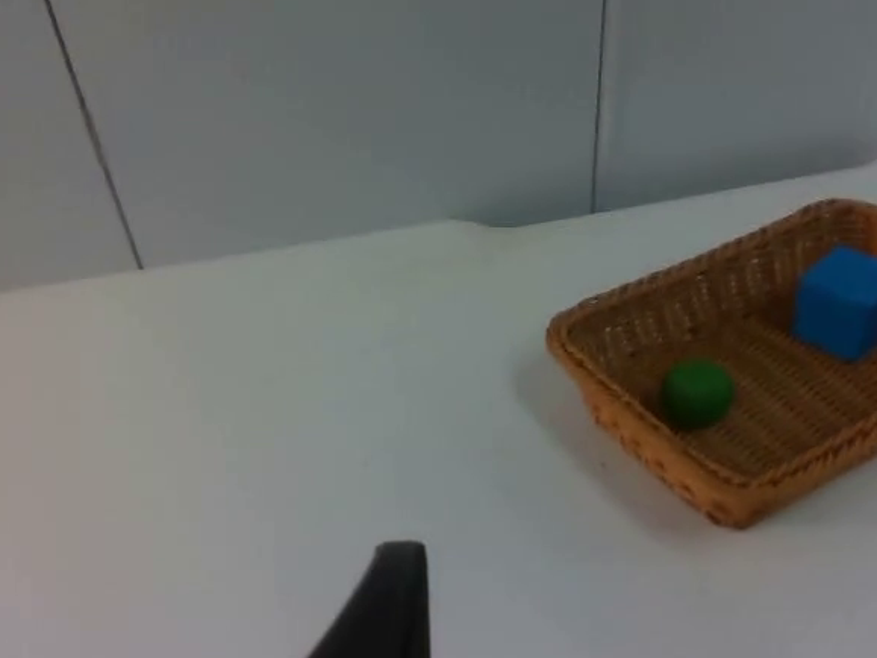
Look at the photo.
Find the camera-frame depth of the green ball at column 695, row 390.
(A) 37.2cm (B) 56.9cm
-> B
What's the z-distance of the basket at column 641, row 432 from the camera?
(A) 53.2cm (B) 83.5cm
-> A
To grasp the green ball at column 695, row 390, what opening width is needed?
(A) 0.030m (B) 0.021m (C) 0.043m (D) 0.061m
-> C
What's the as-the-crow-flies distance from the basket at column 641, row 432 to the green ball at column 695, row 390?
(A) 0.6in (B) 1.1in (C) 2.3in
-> C
